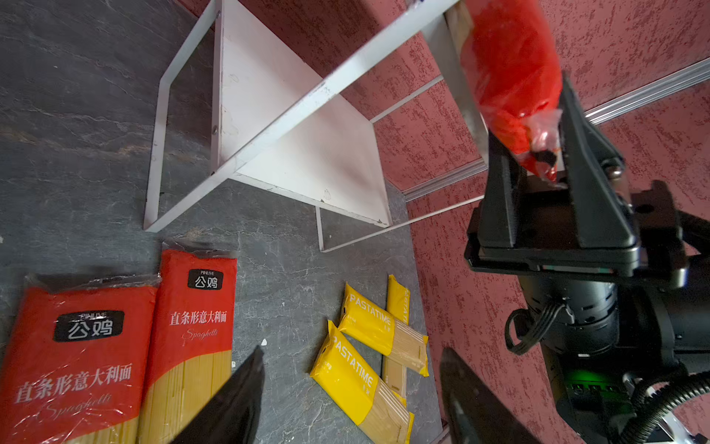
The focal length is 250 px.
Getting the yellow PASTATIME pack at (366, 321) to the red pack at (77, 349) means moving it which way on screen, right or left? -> Left.
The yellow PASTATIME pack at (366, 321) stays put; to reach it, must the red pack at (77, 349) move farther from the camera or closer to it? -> Farther.
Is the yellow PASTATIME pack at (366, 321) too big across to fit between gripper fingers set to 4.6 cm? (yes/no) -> Yes.
